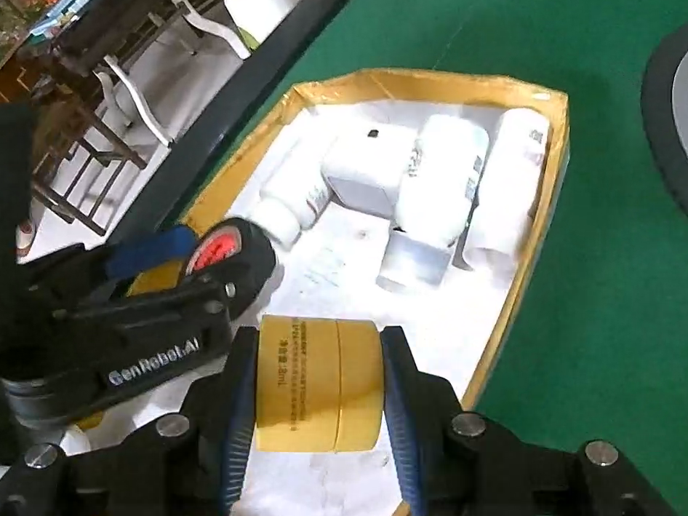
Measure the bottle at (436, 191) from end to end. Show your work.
Actual size ≈ 7.8 cm
Endpoints: (409, 287), (458, 118)
Apparent size = √((458 - 409)² + (287 - 118)²) = 176 px
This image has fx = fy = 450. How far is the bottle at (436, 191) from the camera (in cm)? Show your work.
Distance = focal length × actual size / apparent size = 450 × 7.8 / 176 = 19.9 cm
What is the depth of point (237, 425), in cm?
8.2
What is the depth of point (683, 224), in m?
0.164
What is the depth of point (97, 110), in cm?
208.7
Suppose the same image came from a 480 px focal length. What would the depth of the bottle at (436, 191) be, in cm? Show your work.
Distance = focal length × actual size / apparent size = 480 × 7.8 / 176 = 21.3 cm
